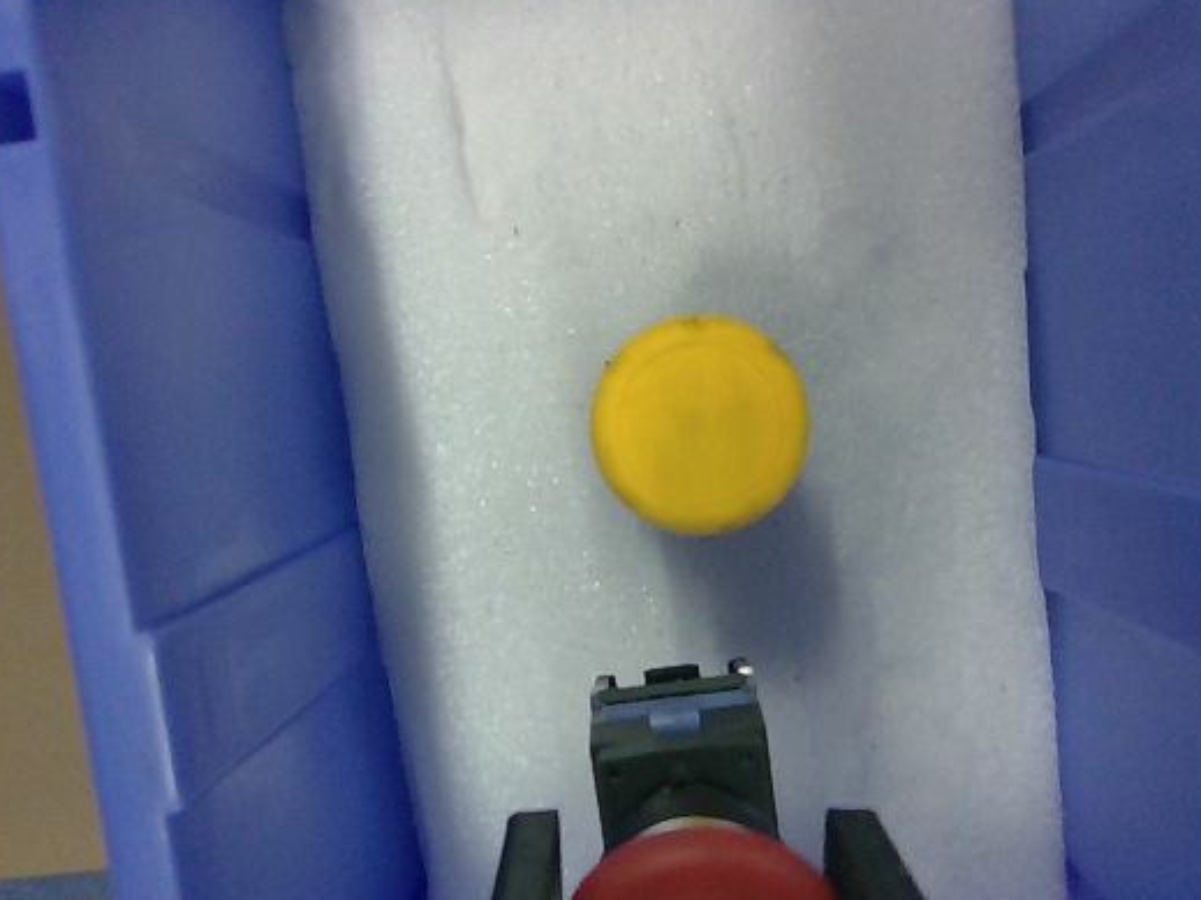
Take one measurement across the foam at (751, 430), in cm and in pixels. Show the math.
Physical size ≈ 16.7 cm
Edges: (355, 454), (1032, 414)
Apparent size = sqrt((1032 - 355)^2 + (454 - 414)^2) = 678 px
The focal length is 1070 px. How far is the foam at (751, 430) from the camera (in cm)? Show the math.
Depth = focal length * physical size / apparent size = 1070 * 16.7 / 678 = 26.4 cm
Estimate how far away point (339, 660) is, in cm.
24.9
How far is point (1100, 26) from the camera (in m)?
0.210
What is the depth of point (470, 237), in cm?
26.3
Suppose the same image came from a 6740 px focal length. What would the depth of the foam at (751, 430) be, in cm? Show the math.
Depth = focal length * physical size / apparent size = 6740 * 16.7 / 678 = 166.0 cm
